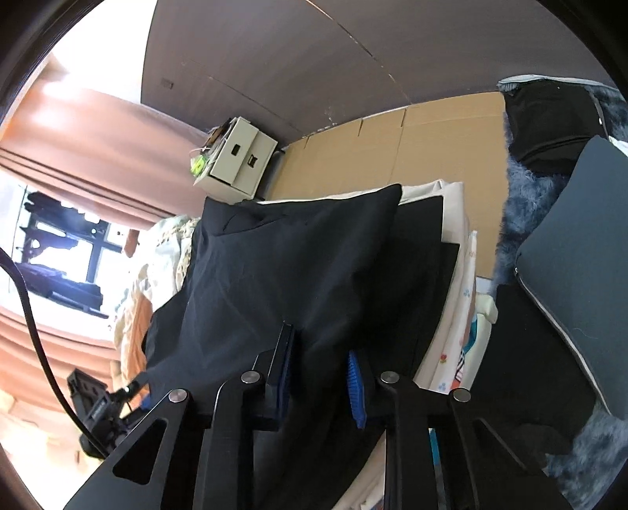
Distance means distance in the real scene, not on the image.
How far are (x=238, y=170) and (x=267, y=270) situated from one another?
4.502 feet

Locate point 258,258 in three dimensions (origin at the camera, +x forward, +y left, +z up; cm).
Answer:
(14.3, 3.5, 0.7)

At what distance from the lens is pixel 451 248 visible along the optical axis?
0.155 meters

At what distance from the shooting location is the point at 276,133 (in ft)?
4.478

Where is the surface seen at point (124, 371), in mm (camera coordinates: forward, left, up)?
(857, 980, -518)

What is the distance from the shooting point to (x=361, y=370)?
0.262 ft

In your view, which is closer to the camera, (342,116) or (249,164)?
(342,116)

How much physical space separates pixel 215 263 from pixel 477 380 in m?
0.490

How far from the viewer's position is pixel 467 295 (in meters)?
0.185

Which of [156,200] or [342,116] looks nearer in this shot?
[342,116]

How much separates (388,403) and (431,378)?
116 mm

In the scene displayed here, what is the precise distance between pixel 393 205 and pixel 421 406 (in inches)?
3.35

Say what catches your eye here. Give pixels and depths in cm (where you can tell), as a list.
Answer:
- grey cushion (581, 255)
- black garment (283, 251): 13.1 cm

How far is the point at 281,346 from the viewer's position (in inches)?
3.66

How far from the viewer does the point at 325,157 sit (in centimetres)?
112.2

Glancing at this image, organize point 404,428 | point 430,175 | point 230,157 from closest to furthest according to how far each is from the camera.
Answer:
point 404,428
point 430,175
point 230,157

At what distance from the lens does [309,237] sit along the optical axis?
12.3 centimetres

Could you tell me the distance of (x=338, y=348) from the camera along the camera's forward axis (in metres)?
0.094
